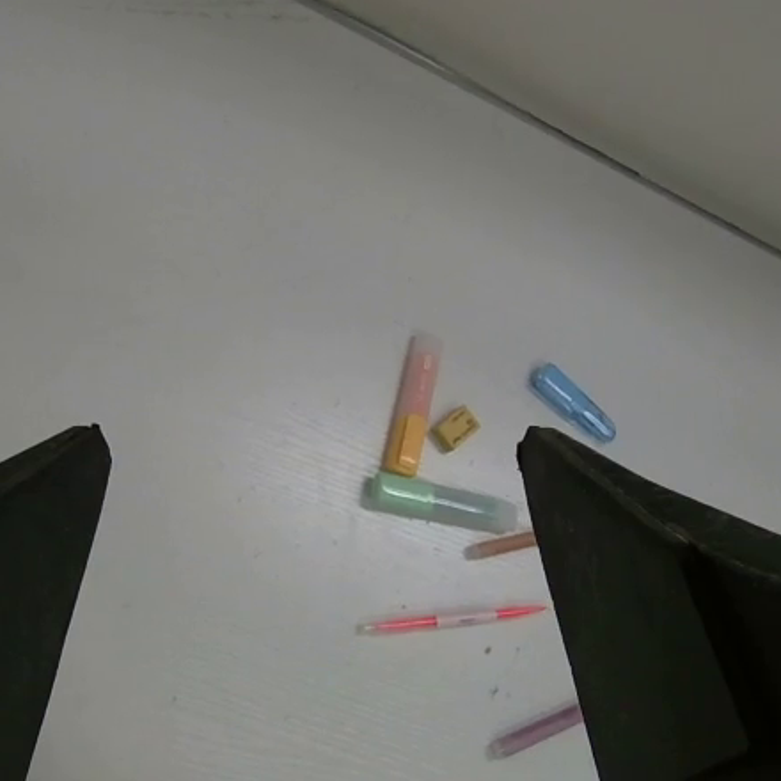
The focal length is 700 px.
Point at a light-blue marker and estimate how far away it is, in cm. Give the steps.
Pixel: (574, 402)
Endpoints: (532, 369), (613, 438)
Span in pixels = √((613 − 532)² + (438 − 369)²) = 106 px
True span ≈ 9.0 cm
Depth = focal length × true span / span in pixels = 700 × 9.0 / 106 = 59.4 cm
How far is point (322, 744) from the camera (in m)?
0.438
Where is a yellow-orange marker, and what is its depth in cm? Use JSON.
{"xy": [410, 405], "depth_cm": 52.9}
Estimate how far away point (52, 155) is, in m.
0.514
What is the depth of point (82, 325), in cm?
47.8
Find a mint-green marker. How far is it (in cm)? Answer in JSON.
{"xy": [437, 501], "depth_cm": 50.2}
